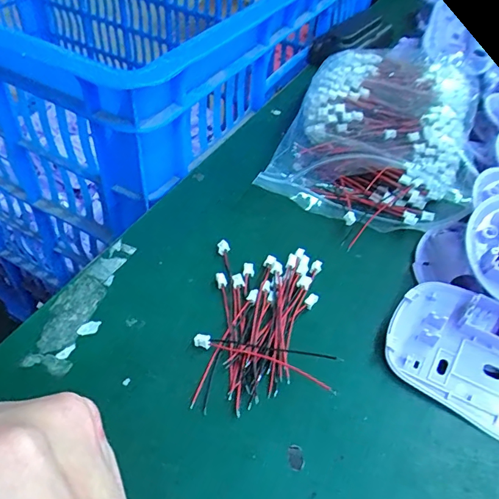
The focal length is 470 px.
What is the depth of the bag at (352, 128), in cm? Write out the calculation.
Edges: (255, 177), (476, 177)
True span: about 15.7 cm
Span in the image = 476 - 255 = 221 px
Distance = focal length * true span / span in the image = 470 * 15.7 / 221 = 33.4 cm
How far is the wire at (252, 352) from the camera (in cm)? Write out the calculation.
Edges: (193, 342), (331, 389)
True span: about 6.9 cm
Span in the image = sqrt((331 - 193)^2 + (389 - 342)^2) = 146 px
Distance = focal length * true span / span in the image = 470 * 6.9 / 146 = 22.2 cm
